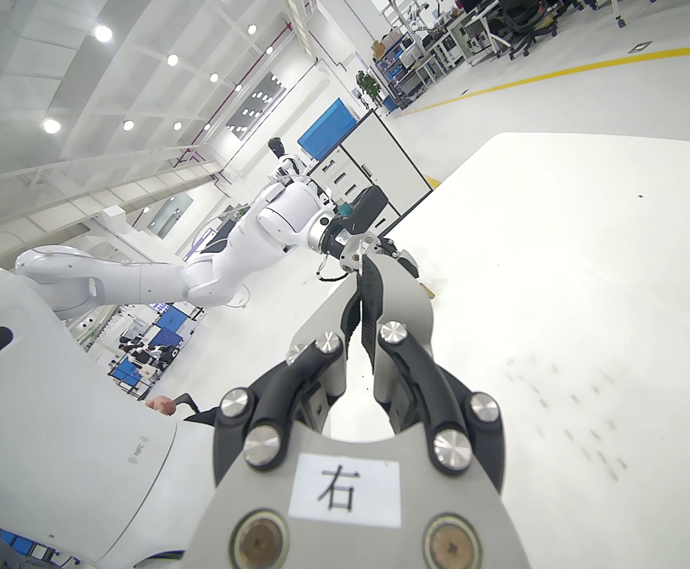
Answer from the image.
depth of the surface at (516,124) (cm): 214
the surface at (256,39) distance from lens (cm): 492
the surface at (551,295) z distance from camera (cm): 27
